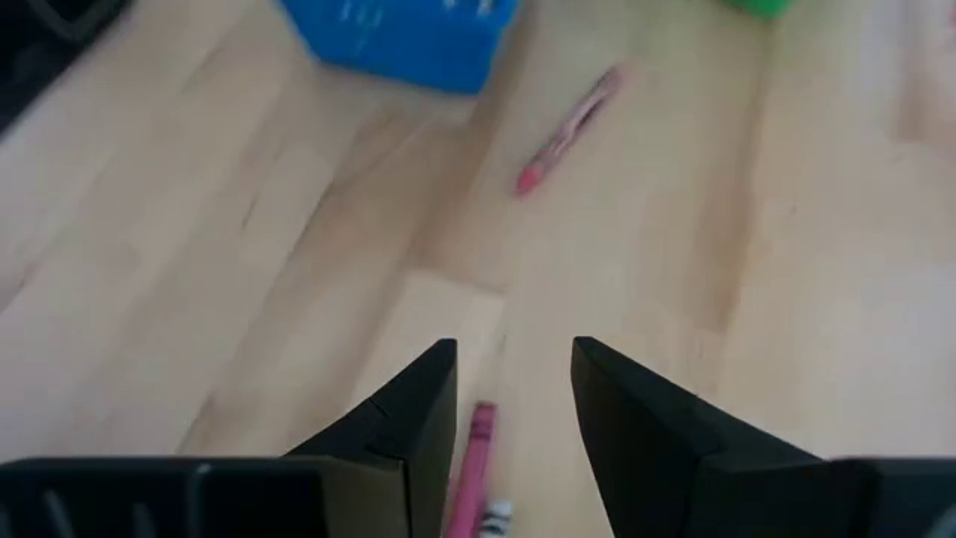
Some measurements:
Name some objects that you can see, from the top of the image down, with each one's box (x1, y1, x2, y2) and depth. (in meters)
blue plastic container: [281, 0, 518, 94], 0.208 m
red crayon: [517, 66, 624, 196], 0.227 m
pink crayon: [445, 402, 496, 538], 0.167 m

